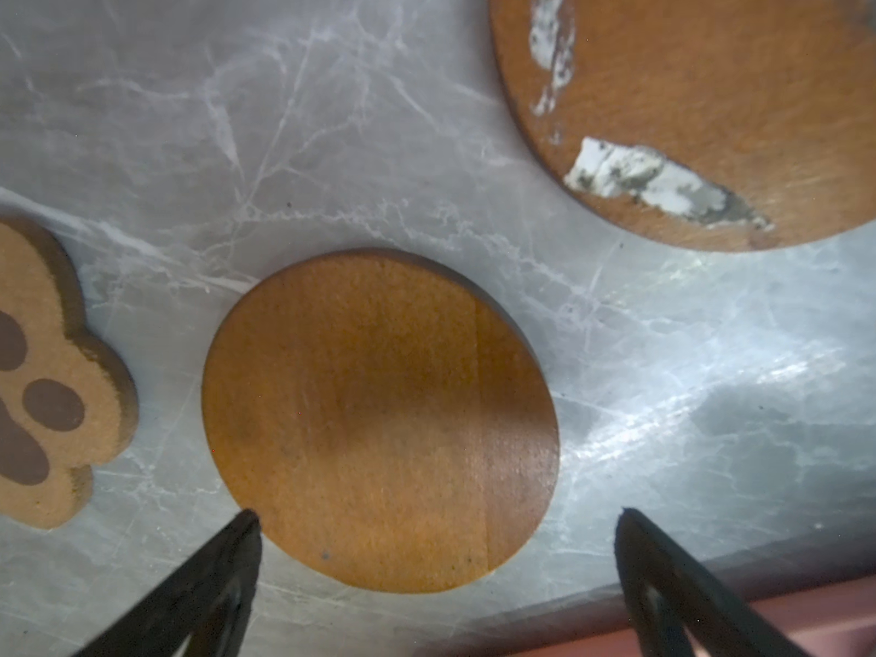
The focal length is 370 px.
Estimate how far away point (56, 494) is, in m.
0.145
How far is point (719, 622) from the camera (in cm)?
6.1
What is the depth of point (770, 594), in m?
0.118
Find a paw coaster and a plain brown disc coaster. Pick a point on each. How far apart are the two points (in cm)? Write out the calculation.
Paw coaster: pixel (1, 364), depth ≈ 12.7 cm
Plain brown disc coaster: pixel (376, 420), depth ≈ 10.5 cm
Difference across the image ≈ 13.4 cm
Depth difference = 12.7 - 10.5 = 2.2 cm
Total distance = sqrt(difference across the image^2 + depth difference^2) = sqrt(13.4^2 + 2.2^2) = 13.6 cm
